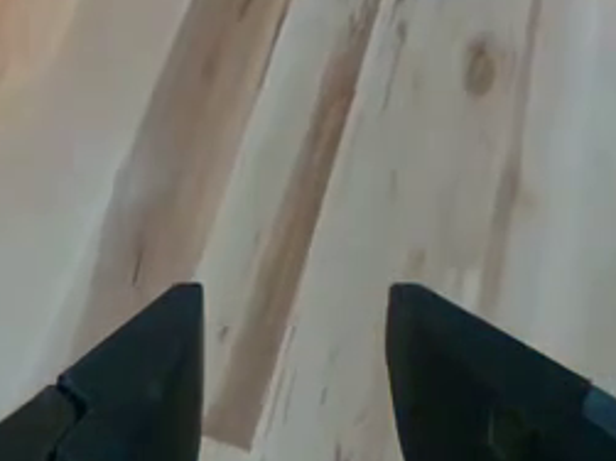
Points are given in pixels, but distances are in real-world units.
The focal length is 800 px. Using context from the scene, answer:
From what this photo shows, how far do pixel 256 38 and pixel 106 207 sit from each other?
11.2cm

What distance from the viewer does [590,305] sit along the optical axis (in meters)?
0.415

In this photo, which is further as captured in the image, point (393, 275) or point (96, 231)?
point (393, 275)

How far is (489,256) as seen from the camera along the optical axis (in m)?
0.393

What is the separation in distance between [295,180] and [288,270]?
0.042 meters

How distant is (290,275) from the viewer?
1.115 feet

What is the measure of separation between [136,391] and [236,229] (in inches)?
10.29

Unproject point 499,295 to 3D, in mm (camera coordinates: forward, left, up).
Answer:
(389, -90, -30)

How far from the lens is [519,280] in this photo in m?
0.397

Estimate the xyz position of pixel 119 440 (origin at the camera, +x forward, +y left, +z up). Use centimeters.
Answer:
(6.4, 1.5, -1.7)

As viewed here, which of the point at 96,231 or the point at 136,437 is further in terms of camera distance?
the point at 96,231

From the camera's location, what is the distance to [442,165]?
0.395 m

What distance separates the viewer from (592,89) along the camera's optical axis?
0.461 m

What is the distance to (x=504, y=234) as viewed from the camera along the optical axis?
40.1 centimetres

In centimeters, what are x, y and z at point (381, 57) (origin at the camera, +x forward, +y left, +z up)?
(39.6, -3.6, 8.6)

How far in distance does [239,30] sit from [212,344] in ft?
0.475

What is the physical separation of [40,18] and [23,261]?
103 millimetres

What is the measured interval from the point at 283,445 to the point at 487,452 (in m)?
0.250

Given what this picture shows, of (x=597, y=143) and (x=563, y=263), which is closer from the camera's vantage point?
(x=563, y=263)

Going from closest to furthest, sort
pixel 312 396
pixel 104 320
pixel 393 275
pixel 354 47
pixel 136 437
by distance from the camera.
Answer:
pixel 136 437
pixel 104 320
pixel 312 396
pixel 393 275
pixel 354 47

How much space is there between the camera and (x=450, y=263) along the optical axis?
380mm

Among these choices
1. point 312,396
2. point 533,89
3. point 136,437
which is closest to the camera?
point 136,437

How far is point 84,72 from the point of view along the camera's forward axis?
12.58 inches
